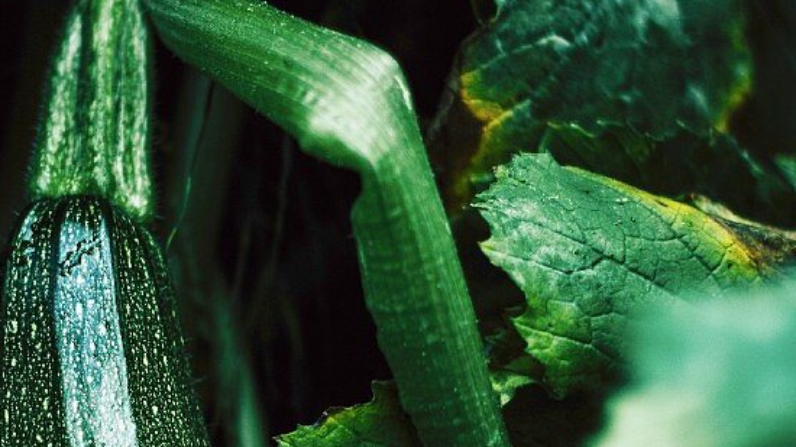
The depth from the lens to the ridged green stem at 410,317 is 495 millimeters.
